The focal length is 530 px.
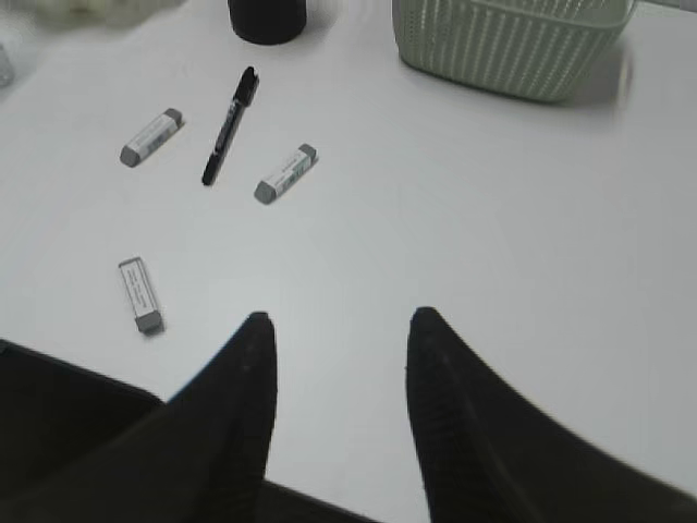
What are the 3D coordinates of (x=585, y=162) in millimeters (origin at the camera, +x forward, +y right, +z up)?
(460, 200, 68)

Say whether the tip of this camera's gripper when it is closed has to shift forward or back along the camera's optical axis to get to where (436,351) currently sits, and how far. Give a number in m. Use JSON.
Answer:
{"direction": "back", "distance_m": 0.023}

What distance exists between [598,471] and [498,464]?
0.012m

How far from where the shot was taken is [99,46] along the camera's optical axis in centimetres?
51.1

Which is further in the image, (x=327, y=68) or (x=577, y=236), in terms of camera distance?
(x=327, y=68)

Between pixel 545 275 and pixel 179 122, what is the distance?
1.052ft

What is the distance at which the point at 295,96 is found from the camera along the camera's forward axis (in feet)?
1.601

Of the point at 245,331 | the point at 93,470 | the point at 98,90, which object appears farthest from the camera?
the point at 98,90

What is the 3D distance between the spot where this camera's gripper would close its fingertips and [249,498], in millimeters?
38

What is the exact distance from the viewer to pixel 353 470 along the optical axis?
12.55 inches

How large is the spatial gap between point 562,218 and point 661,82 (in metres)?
0.212

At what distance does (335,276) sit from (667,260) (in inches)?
9.88

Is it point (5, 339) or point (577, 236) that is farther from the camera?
point (577, 236)

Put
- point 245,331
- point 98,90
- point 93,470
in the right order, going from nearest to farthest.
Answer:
point 93,470, point 245,331, point 98,90

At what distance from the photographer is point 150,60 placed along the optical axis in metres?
0.504

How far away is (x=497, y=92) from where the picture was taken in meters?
0.504

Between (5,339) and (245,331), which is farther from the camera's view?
(5,339)

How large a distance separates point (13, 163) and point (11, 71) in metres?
0.108

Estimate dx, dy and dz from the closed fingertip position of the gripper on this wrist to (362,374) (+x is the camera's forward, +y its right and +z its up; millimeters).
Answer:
(228, 8, -60)

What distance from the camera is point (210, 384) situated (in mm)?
86

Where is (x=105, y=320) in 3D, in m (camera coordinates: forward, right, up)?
(0.363, -0.166, -0.053)

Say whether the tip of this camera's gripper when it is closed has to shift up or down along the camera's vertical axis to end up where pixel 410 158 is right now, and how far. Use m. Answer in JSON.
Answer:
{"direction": "up", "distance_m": 0.096}

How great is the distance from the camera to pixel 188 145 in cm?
44.8

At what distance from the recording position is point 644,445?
33.3cm

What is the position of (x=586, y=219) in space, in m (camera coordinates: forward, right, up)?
(0.426, 0.186, 0.018)

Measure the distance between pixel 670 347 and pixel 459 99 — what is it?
268 millimetres

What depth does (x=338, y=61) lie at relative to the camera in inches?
20.37
